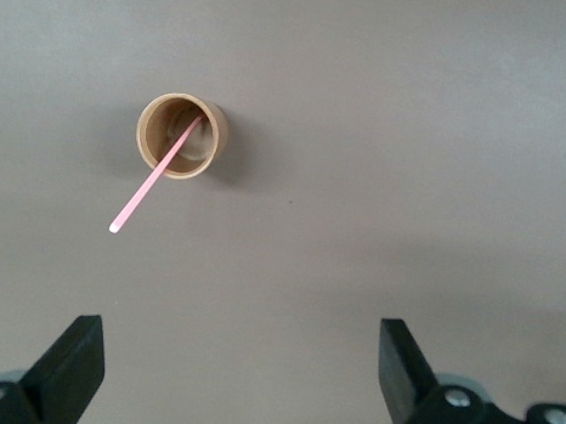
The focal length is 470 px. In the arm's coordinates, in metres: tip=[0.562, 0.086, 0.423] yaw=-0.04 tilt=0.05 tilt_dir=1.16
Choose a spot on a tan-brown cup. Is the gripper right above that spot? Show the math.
Tan-brown cup: at (170, 125)
Where the gripper would land: (259, 184)
Offset right in the picture ≈ -0.103 m
Offset up in the picture ≈ 0.074 m
Picture right, in the arm's axes = (cos(yaw), sin(yaw)) = (cos(-0.04), sin(-0.04)) = (0.999, -0.040)
Picture up, in the arm's axes = (-sin(yaw), cos(yaw)) = (0.040, 0.999)
Move = offset right × picture right + offset up × picture up = -0.103 × (0.999, -0.040) + 0.074 × (0.040, 0.999) = (-0.100, 0.078) m
Target = tip + move = (0.562, 0.086) + (-0.100, 0.078) = (0.462, 0.164) m
Length of the move = √((-0.100)² + 0.078²) = 0.127 m
Lined up (within 0.02 m)? 0.127 ≥ 0.02, so no
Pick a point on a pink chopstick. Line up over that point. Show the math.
Pink chopstick: at (162, 165)
Where the gripper would land: (259, 184)
Offset right in the picture ≈ -0.091 m
Offset up in the picture ≈ 0.035 m
Picture right, in the arm's axes = (cos(yaw), sin(yaw)) = (cos(-0.04), sin(-0.04)) = (0.999, -0.040)
Picture up, in the arm's axes = (-sin(yaw), cos(yaw)) = (0.040, 0.999)
Move = offset right × picture right + offset up × picture up = -0.091 × (0.999, -0.040) + 0.035 × (0.040, 0.999) = (-0.090, 0.039) m
Target = tip + move = (0.562, 0.086) + (-0.090, 0.039) = (0.472, 0.125) m
Length of the move = √((-0.090)² + 0.039²) = 0.098 m
Lined up before moving (within 0.02 m)? 0.098 ≥ 0.02, so no
